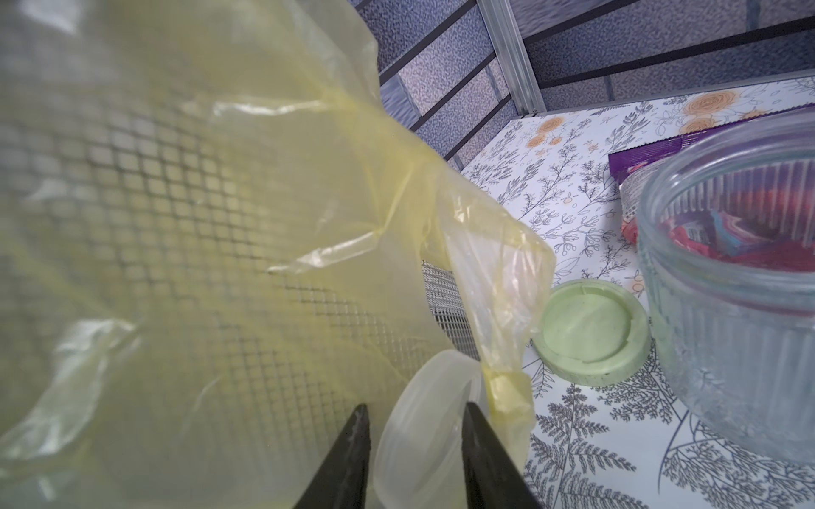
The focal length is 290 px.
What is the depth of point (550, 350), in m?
0.223
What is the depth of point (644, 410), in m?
0.178
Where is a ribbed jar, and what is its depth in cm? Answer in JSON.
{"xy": [731, 316], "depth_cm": 9.3}
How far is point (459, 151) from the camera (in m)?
0.591
